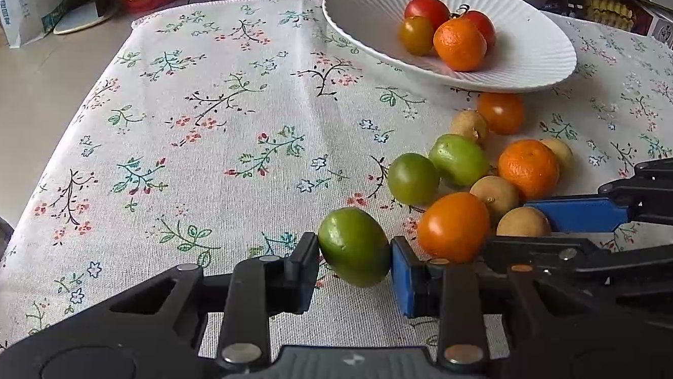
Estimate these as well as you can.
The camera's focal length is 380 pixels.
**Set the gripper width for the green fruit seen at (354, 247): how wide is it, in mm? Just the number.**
34

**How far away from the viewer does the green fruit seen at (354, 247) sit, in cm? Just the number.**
14.1

